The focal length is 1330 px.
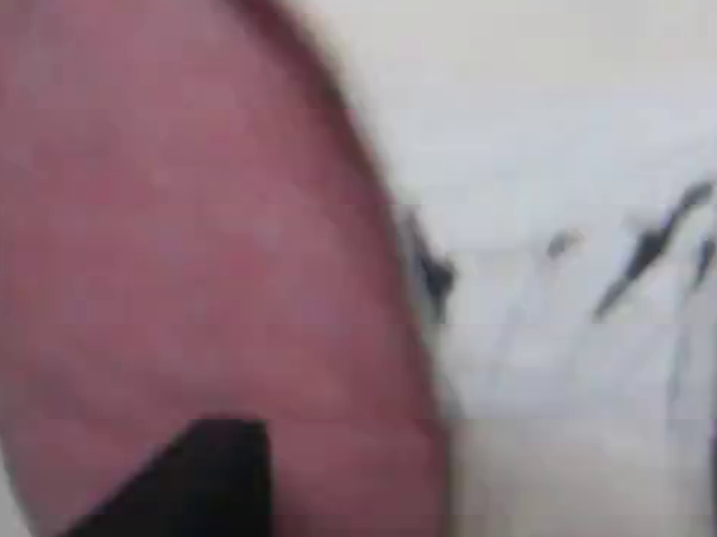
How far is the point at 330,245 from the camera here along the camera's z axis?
12.1 centimetres

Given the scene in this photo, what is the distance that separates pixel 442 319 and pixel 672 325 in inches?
0.76

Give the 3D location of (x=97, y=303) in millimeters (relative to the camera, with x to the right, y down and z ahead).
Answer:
(-24, 3, 125)

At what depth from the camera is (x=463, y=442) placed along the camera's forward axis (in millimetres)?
112

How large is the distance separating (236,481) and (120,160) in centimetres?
3.5

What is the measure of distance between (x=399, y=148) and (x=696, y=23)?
28 mm

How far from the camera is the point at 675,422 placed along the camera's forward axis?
11.0cm

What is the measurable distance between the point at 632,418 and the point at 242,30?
0.166 feet

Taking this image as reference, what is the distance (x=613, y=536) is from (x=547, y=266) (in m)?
0.02

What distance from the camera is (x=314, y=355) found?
120 millimetres

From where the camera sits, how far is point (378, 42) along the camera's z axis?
118mm

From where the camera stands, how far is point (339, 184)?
0.12m

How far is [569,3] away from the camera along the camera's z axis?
116 mm

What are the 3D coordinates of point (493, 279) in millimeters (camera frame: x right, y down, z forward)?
(11, 1, 112)

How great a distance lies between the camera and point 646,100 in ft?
0.37

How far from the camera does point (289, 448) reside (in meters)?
0.12

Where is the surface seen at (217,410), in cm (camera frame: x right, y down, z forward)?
(-1.3, 1.3, 12.2)

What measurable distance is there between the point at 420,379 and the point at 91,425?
3.1 cm
